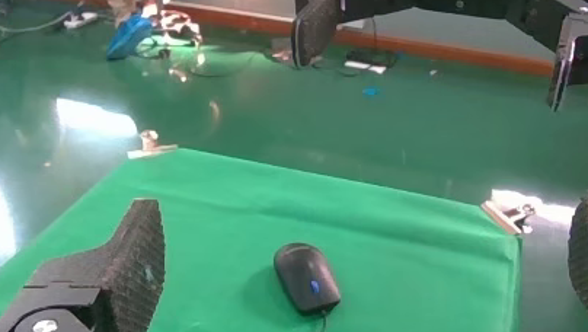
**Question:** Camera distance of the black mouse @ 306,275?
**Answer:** 71.4 cm

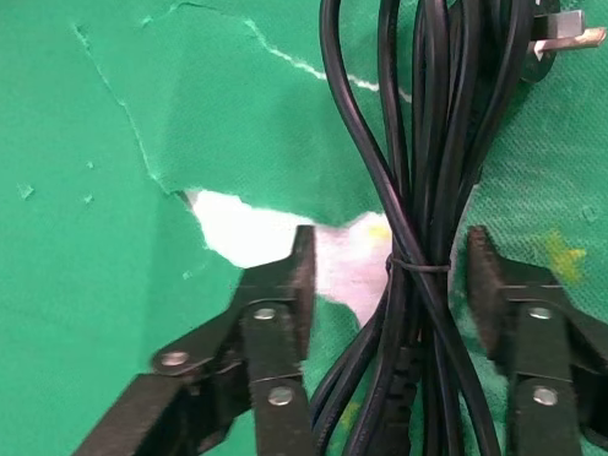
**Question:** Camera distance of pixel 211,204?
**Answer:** 21.4 cm

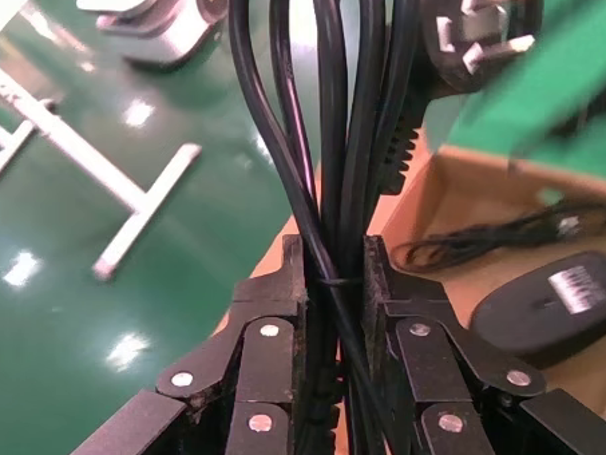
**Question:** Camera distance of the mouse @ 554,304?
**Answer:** 35.0 cm

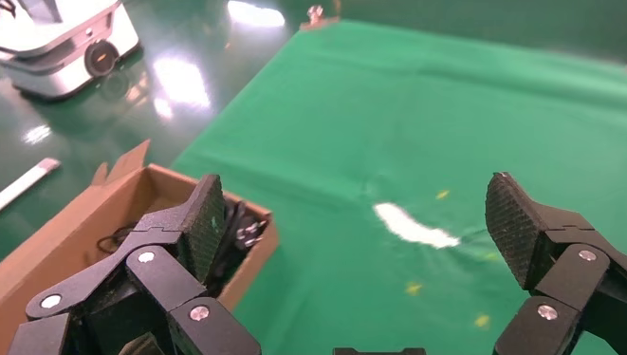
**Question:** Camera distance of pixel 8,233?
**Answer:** 151.0 cm

